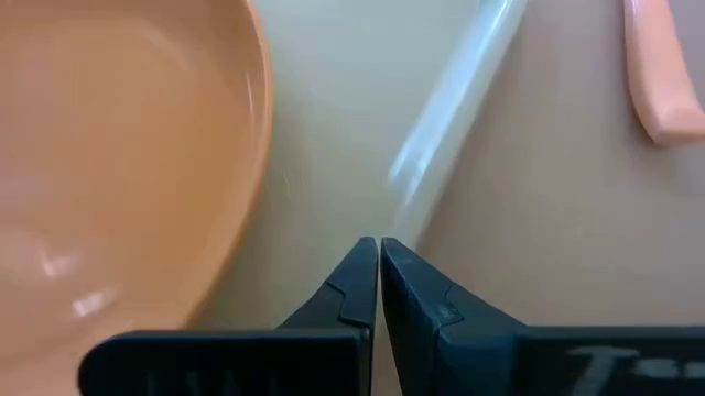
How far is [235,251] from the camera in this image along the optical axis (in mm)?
142

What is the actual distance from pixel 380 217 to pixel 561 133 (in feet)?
0.296

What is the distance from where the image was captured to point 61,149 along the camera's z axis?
161 millimetres

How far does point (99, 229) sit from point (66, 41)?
3.91 inches

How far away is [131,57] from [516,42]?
0.611ft

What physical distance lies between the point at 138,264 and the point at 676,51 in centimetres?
25.2

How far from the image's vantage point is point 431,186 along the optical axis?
0.149 meters

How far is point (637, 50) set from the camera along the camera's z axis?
0.534ft

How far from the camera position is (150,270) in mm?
146

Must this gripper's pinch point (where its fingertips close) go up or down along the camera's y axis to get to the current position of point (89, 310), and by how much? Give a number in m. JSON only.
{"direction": "down", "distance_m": 0.026}

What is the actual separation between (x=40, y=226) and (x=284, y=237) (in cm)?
10.6

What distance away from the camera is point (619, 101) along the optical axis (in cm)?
16.1

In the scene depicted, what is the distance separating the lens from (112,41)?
6.88 inches

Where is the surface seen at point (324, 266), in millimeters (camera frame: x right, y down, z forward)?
(-10, 26, 138)

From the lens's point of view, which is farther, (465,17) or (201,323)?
(465,17)

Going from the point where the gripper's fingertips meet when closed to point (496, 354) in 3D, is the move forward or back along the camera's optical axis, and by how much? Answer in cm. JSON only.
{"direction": "back", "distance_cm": 6.5}

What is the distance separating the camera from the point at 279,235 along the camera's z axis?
0.474 feet

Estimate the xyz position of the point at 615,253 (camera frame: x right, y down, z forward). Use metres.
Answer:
(0.104, 0.022, 0.141)

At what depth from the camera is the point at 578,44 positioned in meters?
0.172

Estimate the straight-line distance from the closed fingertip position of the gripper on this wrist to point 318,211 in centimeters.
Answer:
4.6

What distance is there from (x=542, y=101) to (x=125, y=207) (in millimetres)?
191

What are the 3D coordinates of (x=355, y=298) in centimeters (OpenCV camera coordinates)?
(0.1, 1.9, 6.9)

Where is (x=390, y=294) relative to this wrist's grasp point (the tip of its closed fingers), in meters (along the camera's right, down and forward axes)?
(-0.001, 0.006, -0.019)
